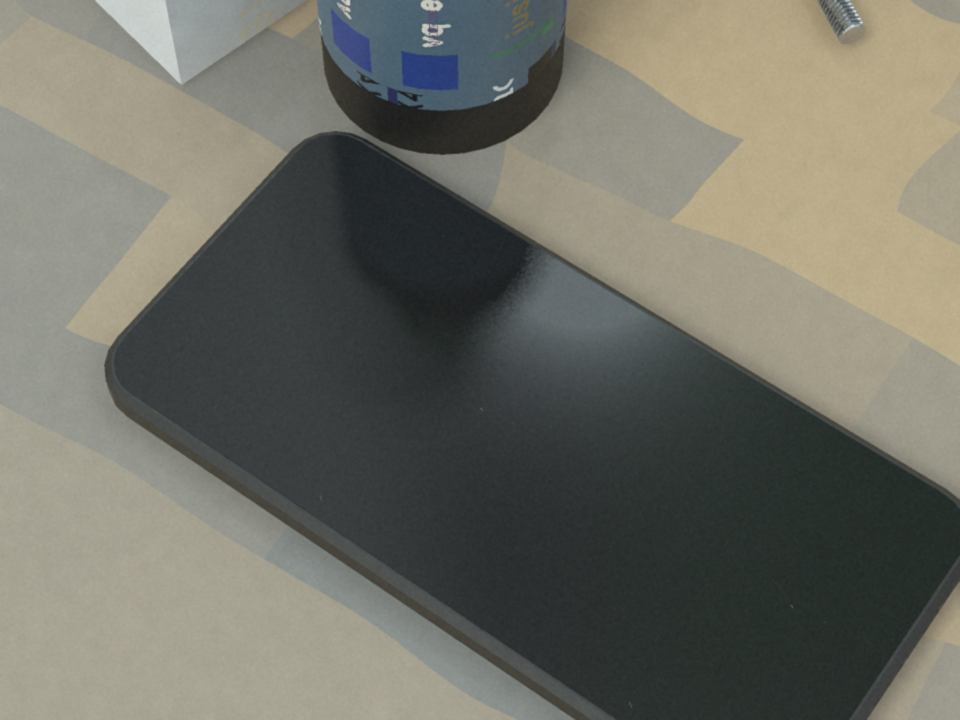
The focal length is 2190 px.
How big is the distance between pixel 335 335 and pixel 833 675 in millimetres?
110

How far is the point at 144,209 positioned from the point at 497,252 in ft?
0.23

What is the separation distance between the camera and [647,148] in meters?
0.44

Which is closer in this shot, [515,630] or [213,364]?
[515,630]

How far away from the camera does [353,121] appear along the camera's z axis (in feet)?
1.44

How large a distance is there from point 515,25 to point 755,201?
0.06 meters

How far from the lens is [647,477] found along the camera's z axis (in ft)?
1.28

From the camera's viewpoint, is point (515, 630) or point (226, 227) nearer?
point (515, 630)

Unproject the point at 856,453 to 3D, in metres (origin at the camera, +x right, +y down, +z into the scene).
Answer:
(0.068, 0.017, 0.394)

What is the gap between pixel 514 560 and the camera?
0.38 meters

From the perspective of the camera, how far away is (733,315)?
41.8cm

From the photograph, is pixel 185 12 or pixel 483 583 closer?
pixel 483 583

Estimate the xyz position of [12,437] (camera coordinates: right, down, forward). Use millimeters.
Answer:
(-86, 14, 404)

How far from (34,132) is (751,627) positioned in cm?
17.5

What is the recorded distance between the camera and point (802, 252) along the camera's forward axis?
0.42 m

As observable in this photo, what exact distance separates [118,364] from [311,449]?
0.132 feet

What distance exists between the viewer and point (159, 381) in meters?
0.40

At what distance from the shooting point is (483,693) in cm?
38.0

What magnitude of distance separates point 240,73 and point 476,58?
2.36 inches

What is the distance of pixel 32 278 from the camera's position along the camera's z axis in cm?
42.2

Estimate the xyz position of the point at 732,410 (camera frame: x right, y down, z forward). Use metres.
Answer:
(0.046, 0.009, 0.398)
